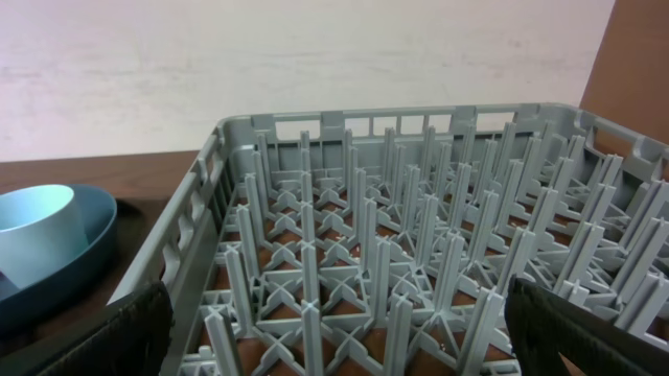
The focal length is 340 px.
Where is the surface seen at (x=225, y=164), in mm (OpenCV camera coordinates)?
(-130, -27, 415)

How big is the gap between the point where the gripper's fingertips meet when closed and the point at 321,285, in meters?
0.211

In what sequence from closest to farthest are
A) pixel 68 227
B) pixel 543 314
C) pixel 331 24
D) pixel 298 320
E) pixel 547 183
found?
pixel 543 314, pixel 298 320, pixel 68 227, pixel 547 183, pixel 331 24

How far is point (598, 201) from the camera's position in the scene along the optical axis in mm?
337

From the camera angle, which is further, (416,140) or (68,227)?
(416,140)

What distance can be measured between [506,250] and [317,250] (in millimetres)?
192

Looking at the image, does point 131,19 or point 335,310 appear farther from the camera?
point 131,19

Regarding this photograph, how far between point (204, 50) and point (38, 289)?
38.1 centimetres

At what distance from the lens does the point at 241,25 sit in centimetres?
50.2

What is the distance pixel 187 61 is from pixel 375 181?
34.3cm

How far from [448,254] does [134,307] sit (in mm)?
222

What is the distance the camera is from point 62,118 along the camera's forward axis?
0.546 m

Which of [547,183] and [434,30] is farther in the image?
[434,30]

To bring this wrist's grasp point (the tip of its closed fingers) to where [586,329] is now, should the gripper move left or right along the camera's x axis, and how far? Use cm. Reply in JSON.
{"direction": "right", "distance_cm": 5.0}

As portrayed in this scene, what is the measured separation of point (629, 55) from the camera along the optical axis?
0.515m

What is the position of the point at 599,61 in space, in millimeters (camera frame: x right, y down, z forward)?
(452, -212, 567)

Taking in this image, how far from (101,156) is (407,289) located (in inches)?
22.26

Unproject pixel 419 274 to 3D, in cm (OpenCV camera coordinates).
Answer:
(8.2, 8.1, 31.3)

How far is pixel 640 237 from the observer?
27.8 centimetres

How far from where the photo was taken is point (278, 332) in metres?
0.264

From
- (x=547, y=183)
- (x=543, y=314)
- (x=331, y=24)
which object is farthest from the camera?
(x=331, y=24)

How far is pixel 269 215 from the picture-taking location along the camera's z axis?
40.1 centimetres

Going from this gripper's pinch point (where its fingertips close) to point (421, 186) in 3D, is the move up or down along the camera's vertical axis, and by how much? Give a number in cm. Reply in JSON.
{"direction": "up", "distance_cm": 3.5}

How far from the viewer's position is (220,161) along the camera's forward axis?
0.402 metres

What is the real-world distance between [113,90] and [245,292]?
0.459 meters

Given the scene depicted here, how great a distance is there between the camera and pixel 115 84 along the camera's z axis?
0.527 m

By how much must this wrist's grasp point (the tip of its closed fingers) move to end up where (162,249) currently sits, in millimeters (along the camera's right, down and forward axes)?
(-119, 9, 143)
